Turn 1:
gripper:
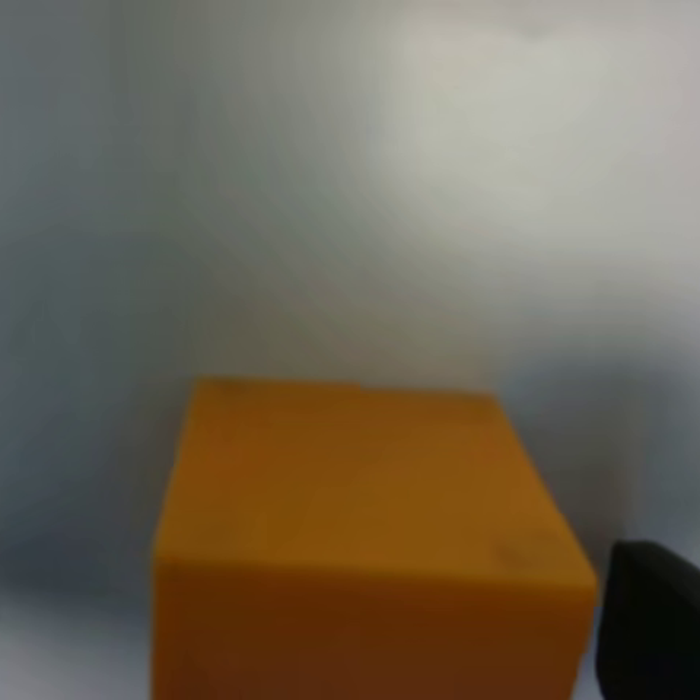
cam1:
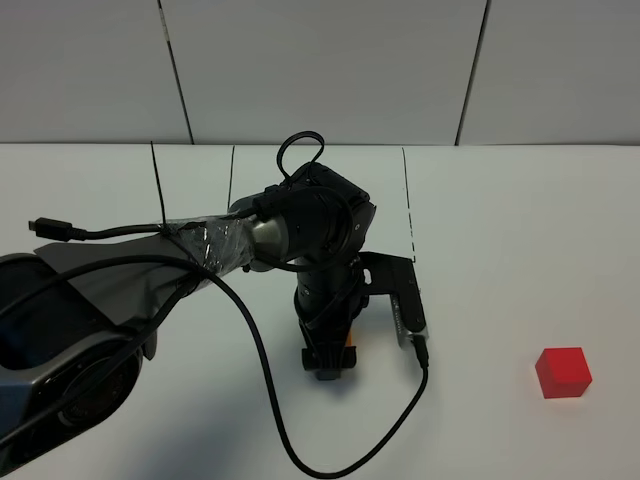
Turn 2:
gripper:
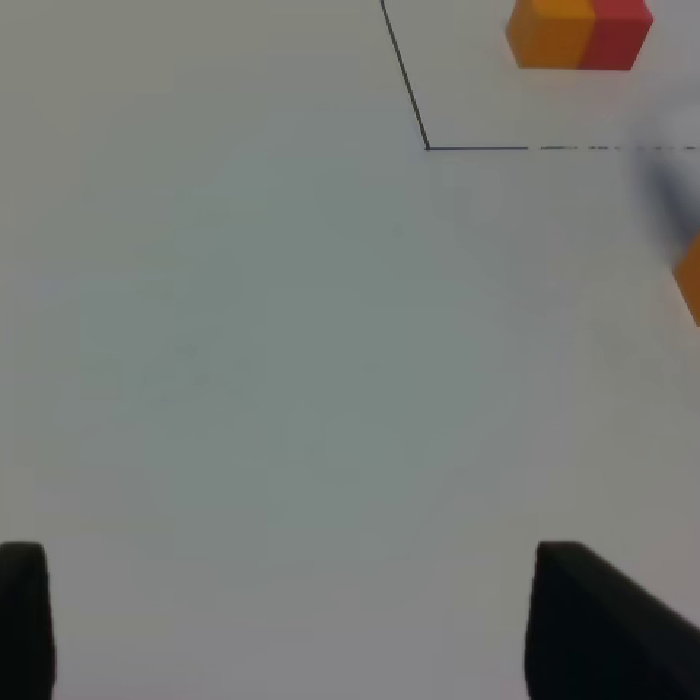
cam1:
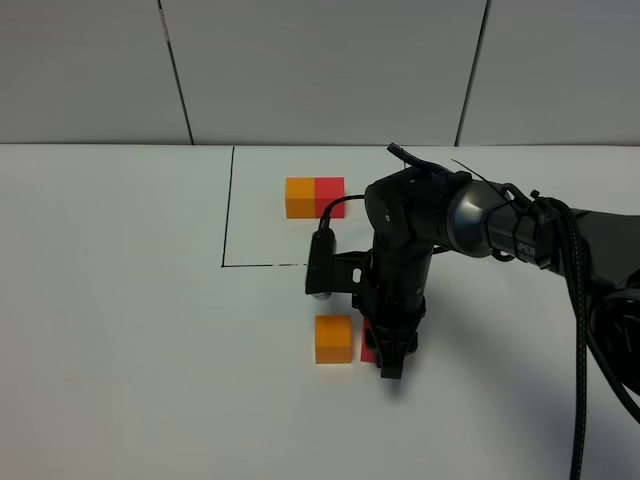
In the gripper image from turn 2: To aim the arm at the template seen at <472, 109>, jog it 10.2cm to the right and 1.1cm up.
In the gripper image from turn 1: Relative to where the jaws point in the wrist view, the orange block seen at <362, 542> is 2.2cm up.
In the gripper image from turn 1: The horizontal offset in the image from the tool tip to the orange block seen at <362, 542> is 0.6cm to the right.
